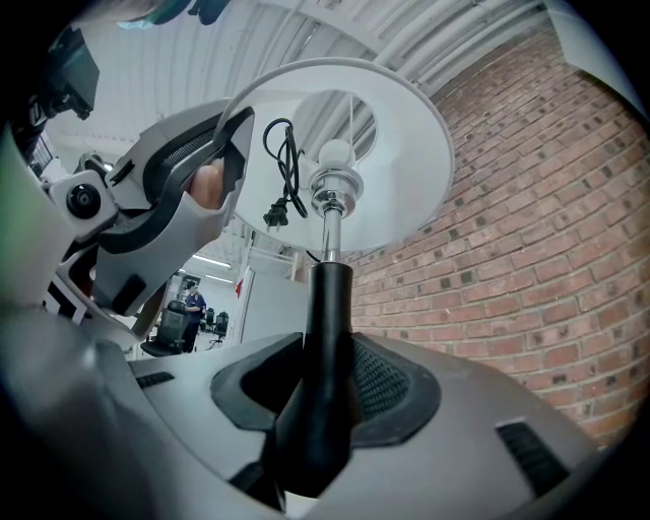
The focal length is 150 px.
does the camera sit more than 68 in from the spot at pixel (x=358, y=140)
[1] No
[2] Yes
[1]
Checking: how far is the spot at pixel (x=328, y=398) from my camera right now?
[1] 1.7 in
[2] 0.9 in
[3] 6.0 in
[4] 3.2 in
[4]
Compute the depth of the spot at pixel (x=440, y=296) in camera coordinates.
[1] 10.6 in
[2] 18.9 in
[2]
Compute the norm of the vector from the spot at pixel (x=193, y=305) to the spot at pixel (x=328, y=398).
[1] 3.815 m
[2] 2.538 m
[1]
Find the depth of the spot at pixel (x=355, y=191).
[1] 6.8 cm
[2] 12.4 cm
[2]
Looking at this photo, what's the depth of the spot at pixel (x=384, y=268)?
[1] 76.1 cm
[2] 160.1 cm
[1]
